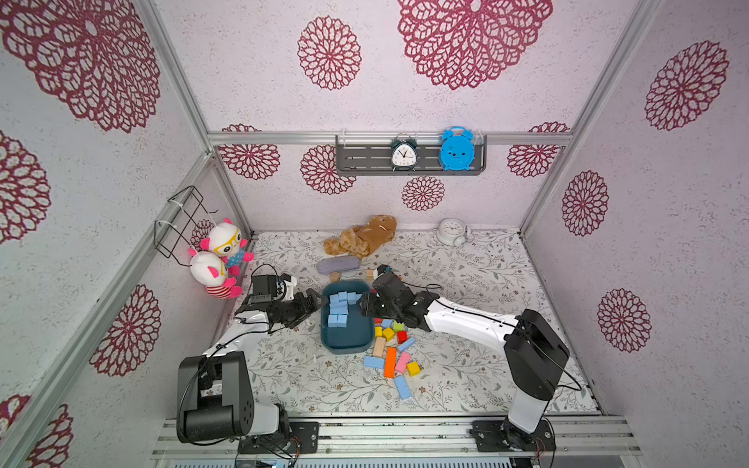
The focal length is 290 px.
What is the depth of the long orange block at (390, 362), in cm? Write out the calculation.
Opposite edges: (388, 377), (392, 347)
Physical size ≈ 8.9 cm
Size in pixels = √((392 − 388)² + (377 − 347)²) = 30 px
Depth = focal length × physical size ÷ size in pixels = 290 × 8.9 ÷ 30 = 86.0 cm
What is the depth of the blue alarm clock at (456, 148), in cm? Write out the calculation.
Opposite edges: (439, 148), (474, 148)
Physical size ≈ 10.9 cm
Size in pixels = 474 − 439 = 35 px
Depth = focal length × physical size ÷ size in pixels = 290 × 10.9 ÷ 35 = 90.3 cm
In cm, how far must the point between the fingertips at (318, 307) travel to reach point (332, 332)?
10.6
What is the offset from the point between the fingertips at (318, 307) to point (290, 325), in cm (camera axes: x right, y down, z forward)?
-6.6, 3.8, -7.7
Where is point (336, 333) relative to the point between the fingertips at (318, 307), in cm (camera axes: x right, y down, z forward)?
5.0, 9.3, 4.2
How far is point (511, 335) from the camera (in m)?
0.48
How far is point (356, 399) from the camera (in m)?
0.82
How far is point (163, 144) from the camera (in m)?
0.78
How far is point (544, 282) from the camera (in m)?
1.13
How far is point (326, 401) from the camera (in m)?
0.82
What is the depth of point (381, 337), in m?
0.91
